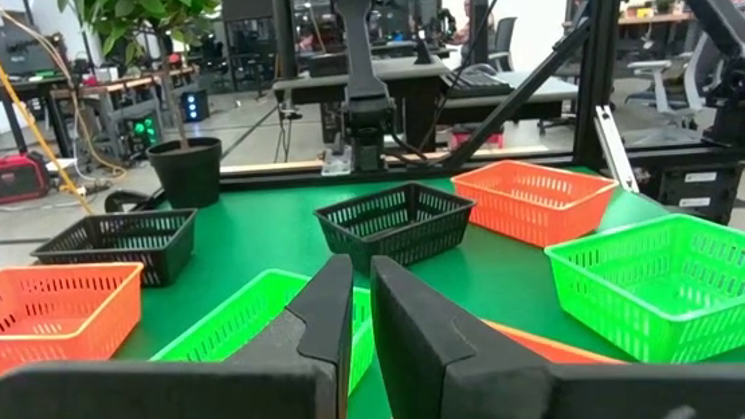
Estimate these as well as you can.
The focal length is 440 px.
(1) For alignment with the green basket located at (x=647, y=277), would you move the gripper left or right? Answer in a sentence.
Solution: In the photo, the green basket located at (x=647, y=277) is found to the right of the gripper.
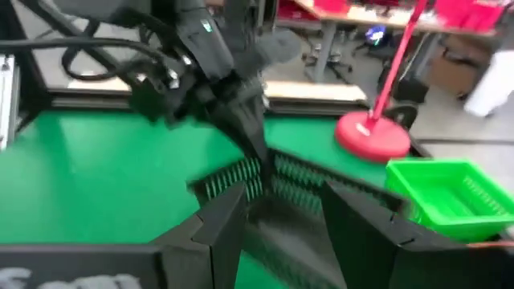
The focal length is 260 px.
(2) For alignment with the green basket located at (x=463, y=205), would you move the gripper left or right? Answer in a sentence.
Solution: In the photo, the green basket located at (x=463, y=205) is found to the right of the gripper.
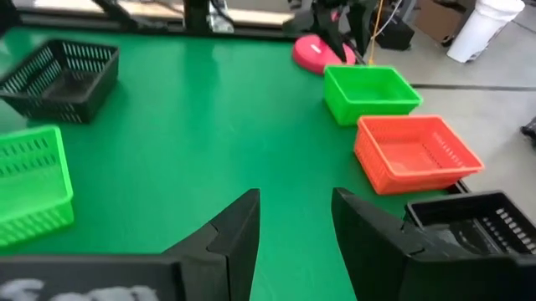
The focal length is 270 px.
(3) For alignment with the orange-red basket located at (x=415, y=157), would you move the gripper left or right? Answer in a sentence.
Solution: In the photo, the orange-red basket located at (x=415, y=157) is found to the right of the gripper.
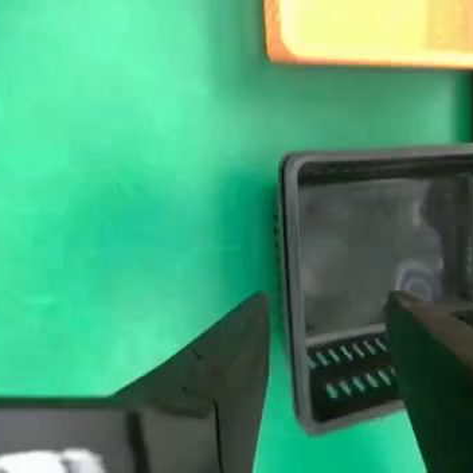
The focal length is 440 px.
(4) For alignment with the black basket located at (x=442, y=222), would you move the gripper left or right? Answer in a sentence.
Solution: In the photo, the black basket located at (x=442, y=222) is found to the right of the gripper.
